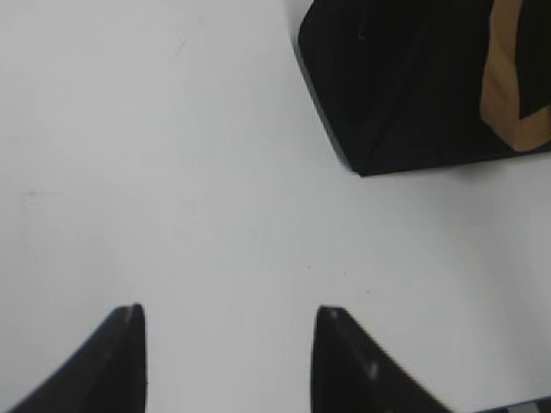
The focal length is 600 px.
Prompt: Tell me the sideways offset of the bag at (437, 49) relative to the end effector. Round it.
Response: 12 centimetres right

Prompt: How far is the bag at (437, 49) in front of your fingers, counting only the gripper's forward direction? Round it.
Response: approx. 26 centimetres

